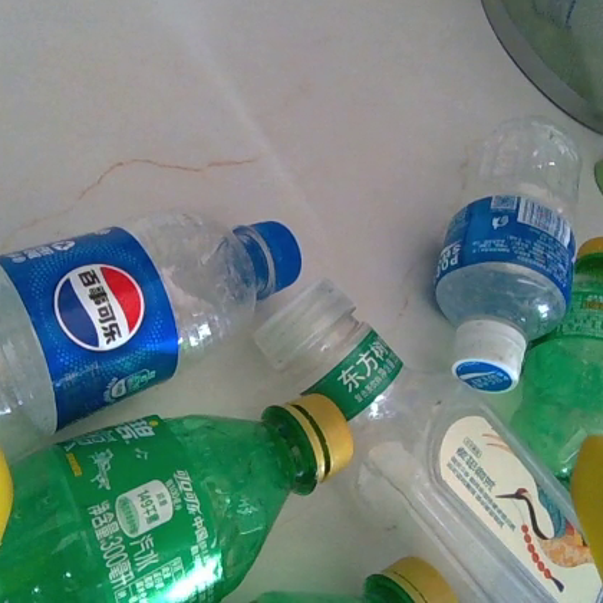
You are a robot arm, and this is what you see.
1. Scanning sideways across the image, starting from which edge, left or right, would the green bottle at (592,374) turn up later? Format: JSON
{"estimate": "left"}
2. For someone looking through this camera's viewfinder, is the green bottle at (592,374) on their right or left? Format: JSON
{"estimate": "right"}
